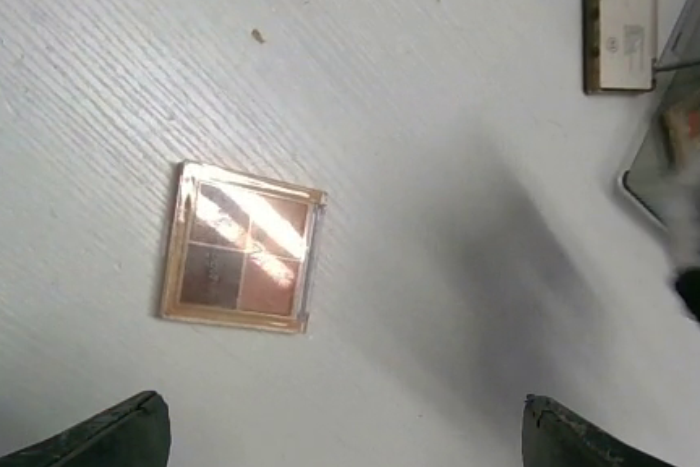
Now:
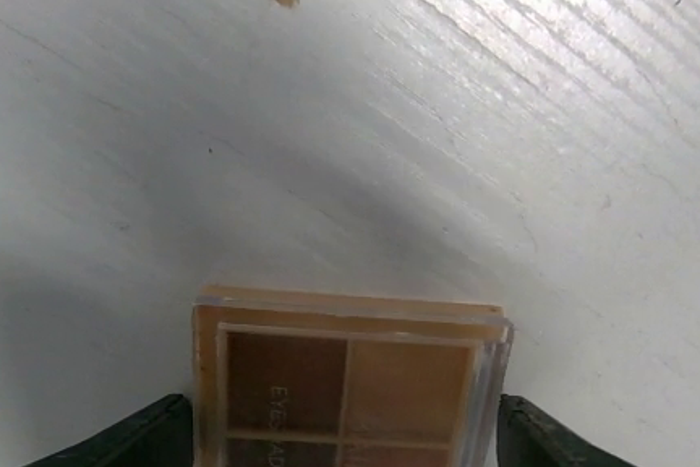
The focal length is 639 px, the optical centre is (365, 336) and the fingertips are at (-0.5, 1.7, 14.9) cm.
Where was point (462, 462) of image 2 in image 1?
[305, 274]
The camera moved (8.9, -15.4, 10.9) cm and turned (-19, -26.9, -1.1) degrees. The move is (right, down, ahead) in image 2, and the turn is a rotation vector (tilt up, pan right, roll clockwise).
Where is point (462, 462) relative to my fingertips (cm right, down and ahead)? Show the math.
Match in image 1: (305, 274)
Lens distortion: small
Corrected for the turn = (305, 274) rotated by (19, 26.9, 1.1) degrees = (634, 28)
Shift in y = 28 − 462 = -434 px
Pixels from centre = 28 − 336 = -308 px
Depth = (focal length × move down − pixels from centre × move ahead) / shift = (639 × (-15.4) − (-308) × 10.9) / (-434) = (-9840.6 − (-3357.2)) / (-434) = -6483.4 / (-434) = 14.9 cm
Right of the camera = (x − centre x) × depth / focal length = (462 − 365) × 14.9 / 639 = 2.3 cm
Down from the camera = (y − centre y) × depth / focal length = (462 − 336) × 14.9 / 639 = 2.9 cm
Offset = (right, down, depth) − fingertips = (2.3, 2.9, 14.9) − (-0.5, 1.7, 14.9) = (2.8, 1.2, 0.0) cm
Is that point where the fingertips would close? maybe
